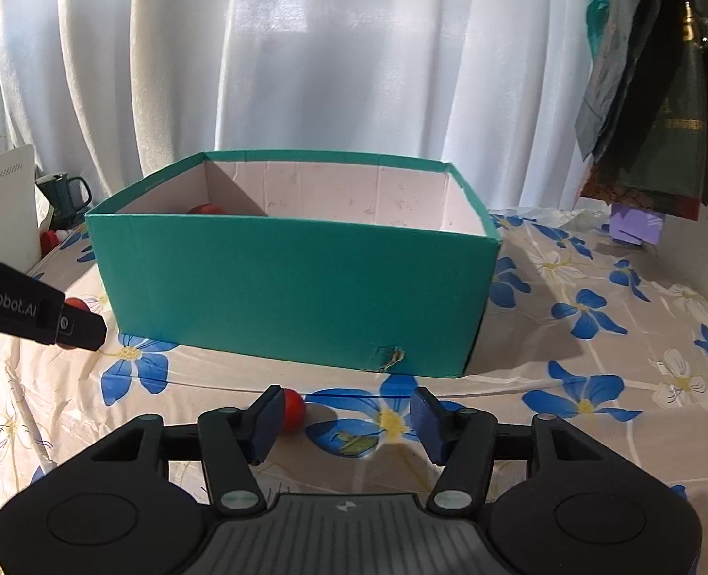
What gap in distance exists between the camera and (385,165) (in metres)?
0.371

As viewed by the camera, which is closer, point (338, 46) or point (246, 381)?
point (246, 381)

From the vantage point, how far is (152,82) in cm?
39.6

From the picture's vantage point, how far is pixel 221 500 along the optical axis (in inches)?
2.07

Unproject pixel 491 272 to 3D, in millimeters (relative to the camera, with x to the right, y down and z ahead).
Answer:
(80, -9, 201)

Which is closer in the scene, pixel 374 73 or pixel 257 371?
pixel 257 371

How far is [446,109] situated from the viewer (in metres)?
0.488

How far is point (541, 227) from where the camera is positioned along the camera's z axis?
1.722ft

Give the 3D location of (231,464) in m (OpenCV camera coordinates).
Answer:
(-0.025, 0.036, 0.065)

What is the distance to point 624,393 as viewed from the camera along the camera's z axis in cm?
22.8

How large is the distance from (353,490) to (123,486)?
14.7 cm

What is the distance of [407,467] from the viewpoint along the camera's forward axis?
18.3 centimetres

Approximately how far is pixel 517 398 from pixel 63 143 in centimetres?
75.5

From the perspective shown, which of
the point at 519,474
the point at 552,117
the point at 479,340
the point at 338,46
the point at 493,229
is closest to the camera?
the point at 519,474

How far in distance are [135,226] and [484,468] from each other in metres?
0.234

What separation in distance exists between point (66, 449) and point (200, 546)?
21.1 centimetres

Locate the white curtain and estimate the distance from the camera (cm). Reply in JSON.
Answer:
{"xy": [293, 67], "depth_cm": 43.0}

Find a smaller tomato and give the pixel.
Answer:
[292,409]

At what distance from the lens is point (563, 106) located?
1.492 ft
